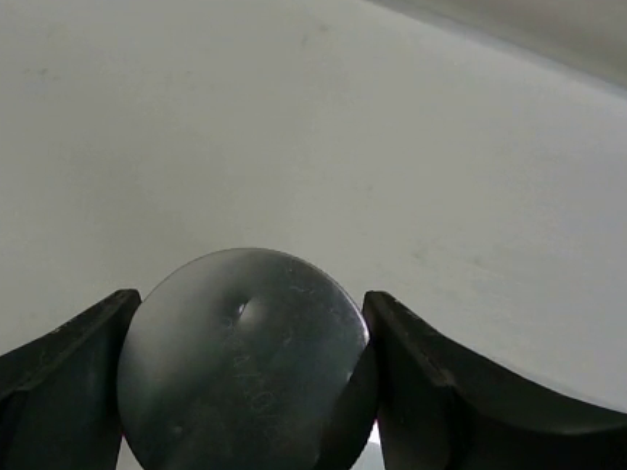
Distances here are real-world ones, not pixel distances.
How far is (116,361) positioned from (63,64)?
0.342m

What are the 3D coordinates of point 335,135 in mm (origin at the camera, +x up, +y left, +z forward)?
(74, -16, 424)

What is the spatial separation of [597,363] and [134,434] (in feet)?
1.236

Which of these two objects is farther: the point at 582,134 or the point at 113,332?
the point at 582,134

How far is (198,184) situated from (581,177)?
0.987 feet

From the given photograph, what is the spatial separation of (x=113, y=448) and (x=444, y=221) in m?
0.333

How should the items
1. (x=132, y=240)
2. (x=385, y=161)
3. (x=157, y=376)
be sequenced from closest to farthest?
1. (x=157, y=376)
2. (x=132, y=240)
3. (x=385, y=161)

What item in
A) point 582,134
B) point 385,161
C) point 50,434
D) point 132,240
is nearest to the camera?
point 50,434

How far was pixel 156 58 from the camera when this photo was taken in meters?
0.415

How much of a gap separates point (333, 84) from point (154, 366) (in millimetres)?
362

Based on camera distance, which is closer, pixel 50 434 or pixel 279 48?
pixel 50 434

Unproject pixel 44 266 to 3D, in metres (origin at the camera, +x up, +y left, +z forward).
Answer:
(-0.019, 0.167, 0.339)

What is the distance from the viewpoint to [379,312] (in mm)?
131

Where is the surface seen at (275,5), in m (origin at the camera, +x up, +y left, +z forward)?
(0.187, 0.032, 0.460)

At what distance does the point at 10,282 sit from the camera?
331 millimetres

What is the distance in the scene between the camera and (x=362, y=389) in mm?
117

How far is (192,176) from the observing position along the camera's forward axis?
386 mm

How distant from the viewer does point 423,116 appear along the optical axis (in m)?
0.450

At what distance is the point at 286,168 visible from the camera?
1.326 ft

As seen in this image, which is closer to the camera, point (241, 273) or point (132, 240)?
point (241, 273)

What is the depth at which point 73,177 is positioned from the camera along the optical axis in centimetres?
36.5

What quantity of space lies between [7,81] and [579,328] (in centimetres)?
43.8

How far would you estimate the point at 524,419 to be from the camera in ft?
0.214
